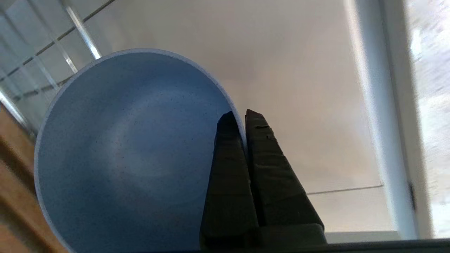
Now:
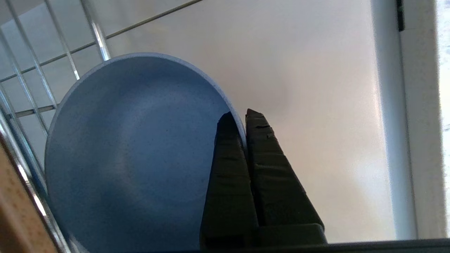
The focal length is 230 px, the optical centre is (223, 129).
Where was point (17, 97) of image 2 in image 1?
[26, 87]
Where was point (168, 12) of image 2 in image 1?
out of view
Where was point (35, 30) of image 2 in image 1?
[22, 22]
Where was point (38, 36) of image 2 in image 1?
[26, 28]
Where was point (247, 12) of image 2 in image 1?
out of view
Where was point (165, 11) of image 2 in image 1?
out of view
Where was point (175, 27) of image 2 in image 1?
out of view
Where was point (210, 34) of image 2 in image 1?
[176, 0]
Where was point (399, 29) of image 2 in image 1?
out of view
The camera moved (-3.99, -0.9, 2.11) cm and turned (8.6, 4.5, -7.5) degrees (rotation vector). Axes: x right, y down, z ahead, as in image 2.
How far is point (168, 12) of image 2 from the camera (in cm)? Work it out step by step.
Match in image 1: out of view, so can't triangulate
Depth by eye ≈ 23.5 cm
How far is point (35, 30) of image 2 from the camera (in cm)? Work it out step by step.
Match in image 1: (22, 22)
Lens distortion: small
With the camera's turn undone = (22, 22) rotated by (-8.6, -4.5, 7.5) degrees = (17, 30)
Disparity in x = 17 − 35 = -18 px
Pixels from centre = 17 − 223 = -206 px
Depth = (focal length × move right − pixels from centre × move ahead) ÷ disparity = (230 × (-3.99) − (-206) × 2.11) ÷ (-18) = (-917.7 − (-434.66)) ÷ (-18) = -483.04 ÷ (-18) = 26.8 cm
